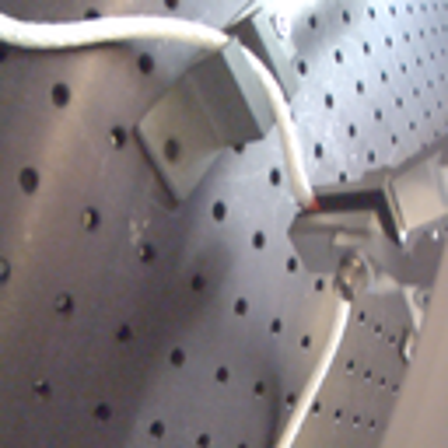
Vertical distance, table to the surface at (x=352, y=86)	0.0 in
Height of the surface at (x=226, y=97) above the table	0.8 in
